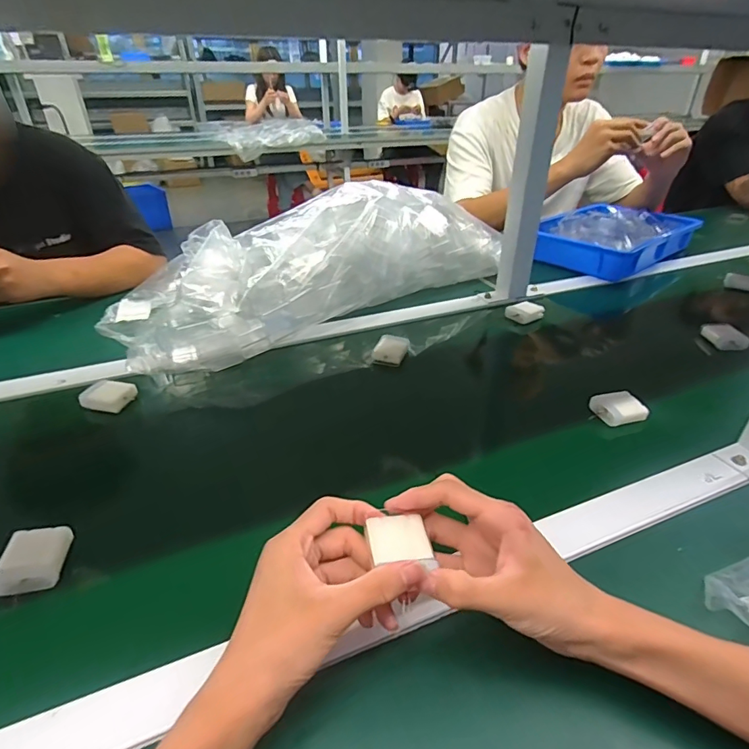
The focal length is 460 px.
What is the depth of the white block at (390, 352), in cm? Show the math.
Endpoints: (372, 350), (408, 350)
Physical span ≈ 5.0 cm
Apparent span = 408 - 372 = 36 px
Distance from the camera = focal length × physical span / apparent span = 460 × 5.0 / 36 = 63.9 cm
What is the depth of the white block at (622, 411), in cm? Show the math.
Endpoints: (592, 413), (644, 405)
Physical span ≈ 6.1 cm
Apparent span = √((644 - 592)² + (413 - 405)²) = 53 px
Distance from the camera = focal length × physical span / apparent span = 460 × 6.1 / 53 = 52.9 cm
